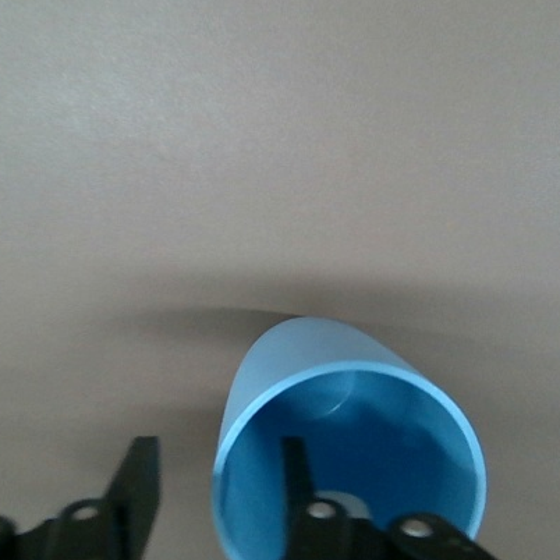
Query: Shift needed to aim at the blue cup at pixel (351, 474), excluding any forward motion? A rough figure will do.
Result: 50 millimeters to the right / 25 millimeters down.
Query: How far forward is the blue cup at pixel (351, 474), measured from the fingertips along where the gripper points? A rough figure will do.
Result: Roughly 46 millimeters.
